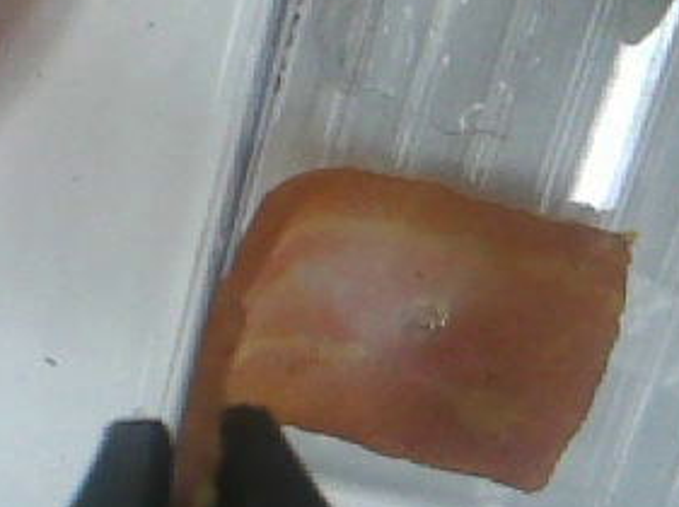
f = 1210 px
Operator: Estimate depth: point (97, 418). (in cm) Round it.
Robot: 19 cm
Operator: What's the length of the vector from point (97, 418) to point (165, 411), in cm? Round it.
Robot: 1 cm
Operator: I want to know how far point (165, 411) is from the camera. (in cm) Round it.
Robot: 19 cm
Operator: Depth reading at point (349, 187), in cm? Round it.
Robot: 18 cm
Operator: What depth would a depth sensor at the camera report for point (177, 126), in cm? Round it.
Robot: 18 cm
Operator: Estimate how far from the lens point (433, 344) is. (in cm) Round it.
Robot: 18 cm
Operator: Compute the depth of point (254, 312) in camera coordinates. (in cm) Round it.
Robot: 18 cm
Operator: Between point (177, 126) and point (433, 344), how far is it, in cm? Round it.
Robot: 5 cm
